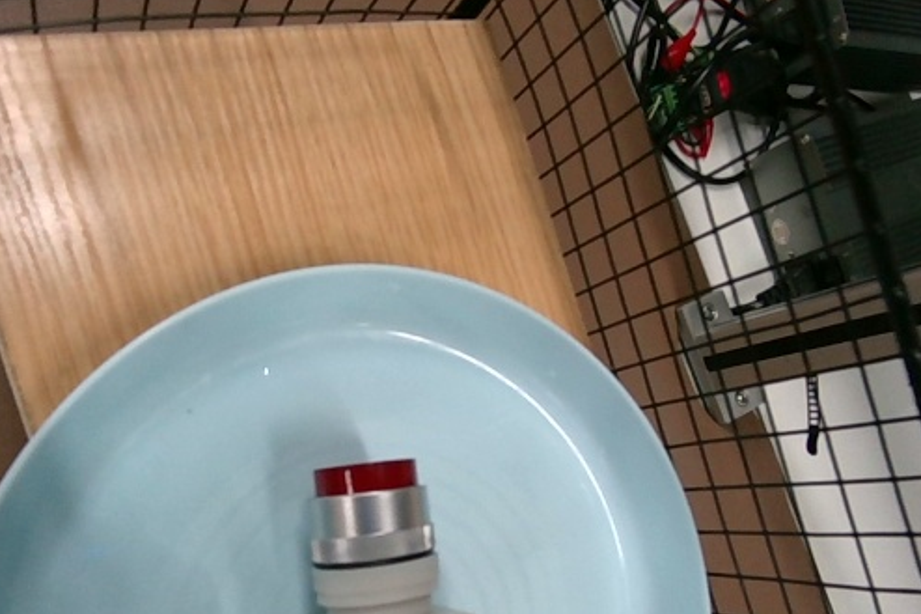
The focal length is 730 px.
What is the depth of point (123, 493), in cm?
15.3
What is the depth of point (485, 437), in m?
0.197
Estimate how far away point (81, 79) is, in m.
0.164
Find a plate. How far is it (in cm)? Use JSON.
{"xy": [144, 529], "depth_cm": 15.5}
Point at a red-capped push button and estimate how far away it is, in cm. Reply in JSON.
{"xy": [373, 474], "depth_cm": 15.2}
